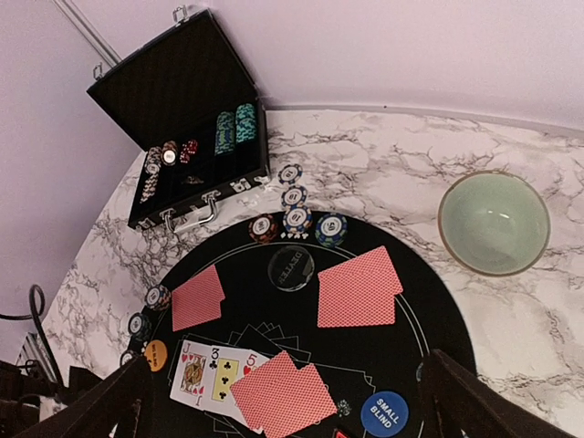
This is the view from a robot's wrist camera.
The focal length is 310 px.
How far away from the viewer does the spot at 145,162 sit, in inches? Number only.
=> 25.4
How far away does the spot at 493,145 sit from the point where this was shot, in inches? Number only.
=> 14.4
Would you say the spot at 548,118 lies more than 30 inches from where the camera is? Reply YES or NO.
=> NO
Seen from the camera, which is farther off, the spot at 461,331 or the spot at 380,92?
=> spot at 380,92
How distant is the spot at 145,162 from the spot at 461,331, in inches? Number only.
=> 25.9
